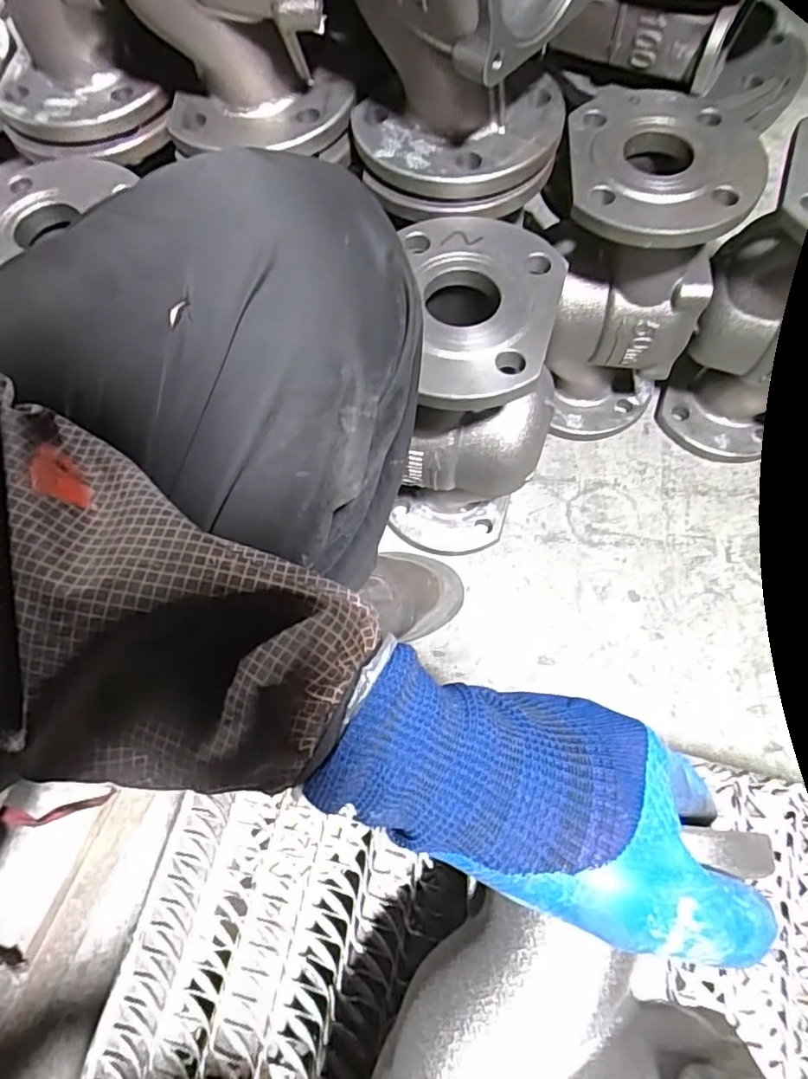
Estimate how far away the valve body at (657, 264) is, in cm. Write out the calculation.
Edges: (677, 93), (587, 441)
Physical size ≈ 34.1 cm
Size in the image = √((677 − 587)² + (441 − 93)²) = 359 px
Focal length ≈ 610 px
Distance from the camera = focal length × physical size ÷ size in the image = 610 × 34.1 ÷ 359 = 57.9 cm
